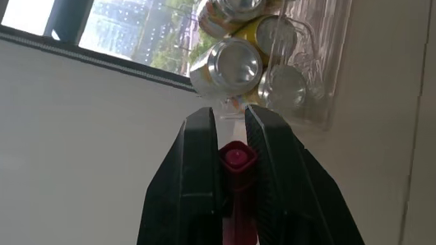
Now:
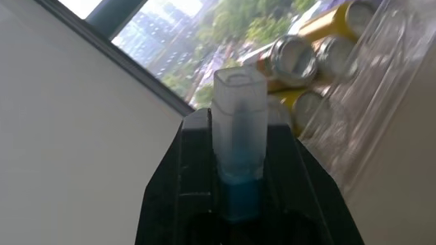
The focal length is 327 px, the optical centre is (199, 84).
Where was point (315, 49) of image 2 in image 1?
out of view
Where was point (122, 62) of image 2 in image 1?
[95, 59]
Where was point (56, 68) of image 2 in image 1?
[39, 89]
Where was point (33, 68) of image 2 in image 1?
[18, 97]
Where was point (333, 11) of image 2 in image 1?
out of view
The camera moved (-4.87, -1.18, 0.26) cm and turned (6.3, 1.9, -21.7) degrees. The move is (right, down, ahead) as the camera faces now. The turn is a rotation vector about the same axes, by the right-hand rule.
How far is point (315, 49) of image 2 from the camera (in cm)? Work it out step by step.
In image 1: out of view, so can't triangulate
Estimated depth ≈ 37.8 cm
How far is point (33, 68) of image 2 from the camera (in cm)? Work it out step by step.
In image 1: (18, 97)
Lens distortion: small
Corrected for the turn = (18, 97) rotated by (-6.3, -1.9, 21.7) degrees = (5, 62)
Parallax in x = 5 - 33 = -28 px
Pixels from centre = 5 - 199 = -194 px
Depth = (focal length * move right - pixels from centre * move ahead) / parallax = (327 * (-4.87) - (-194) * 0.26) / (-28) = (-1592.49 - (-50.44)) / (-28) = -1542.05 / (-28) = 55.1 cm
